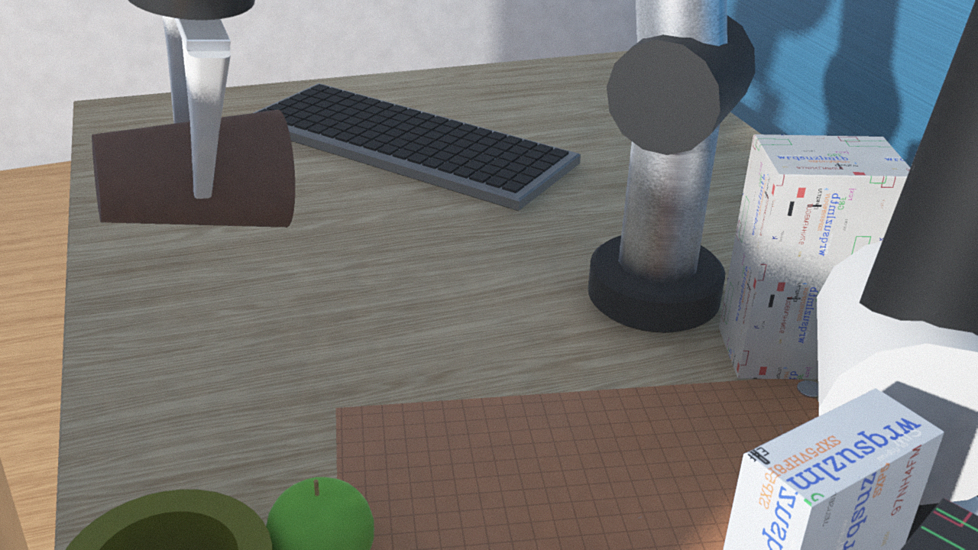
Nearer to camera: the keyboard near column 424, row 145, or the box near column 800, row 242?
The box.
Could you tell me how far apart the cup near column 164, row 174 and the box near column 800, row 242 really are? Report lengths in centimeters.
41.8 cm.
Which would the camera see as farther away: the coin near column 808, row 389 or the point at column 169, row 506?
The coin near column 808, row 389.
What depth would a depth sensor at the camera report for the point at column 778, row 239? Report lengths in centimeters.
68.1 cm.
Can you tell how far the cup near column 164, row 174 is from the camera? Report lengths in centimeters.
57.2 cm.
does the camera sit more than 20 cm from the point at column 909, row 433
Yes.
